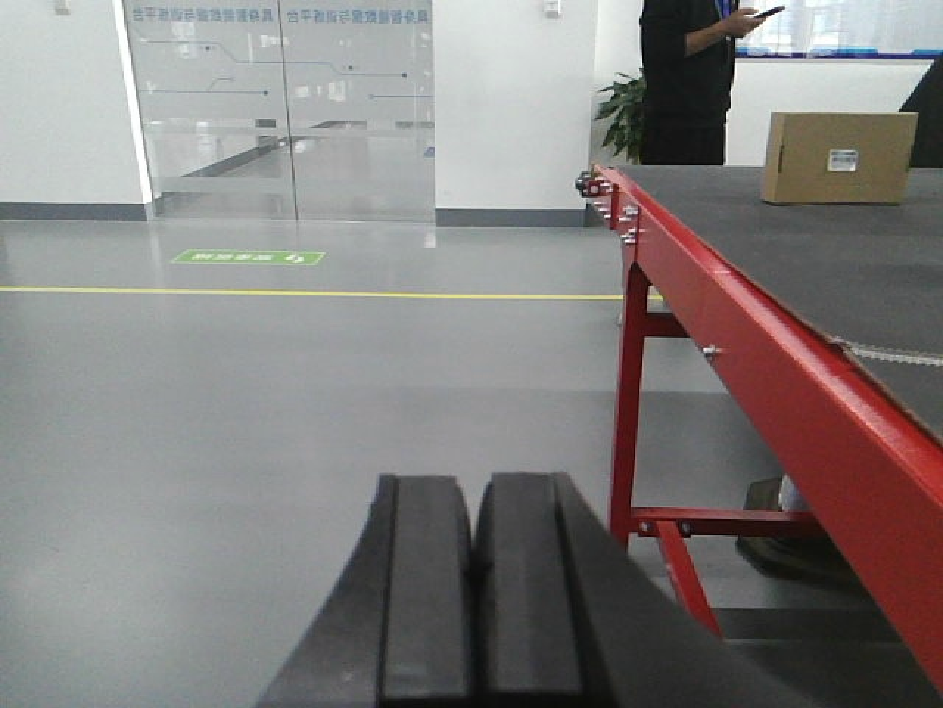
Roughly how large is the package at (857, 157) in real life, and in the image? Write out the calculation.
Actual size ≈ 24.3 cm
Edge pixels: (766, 157), (909, 157)
Apparent size = 909 - 766 = 143 px
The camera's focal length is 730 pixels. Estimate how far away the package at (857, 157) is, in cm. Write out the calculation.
Distance = focal length * actual size / apparent size = 730 * 24.3 / 143 = 124.0 cm
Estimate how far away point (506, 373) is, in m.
2.441
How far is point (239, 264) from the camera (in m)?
3.693
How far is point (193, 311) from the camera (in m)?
3.021
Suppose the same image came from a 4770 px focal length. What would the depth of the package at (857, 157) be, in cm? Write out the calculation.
Distance = focal length * actual size / apparent size = 4770 * 24.3 / 143 = 810.6 cm
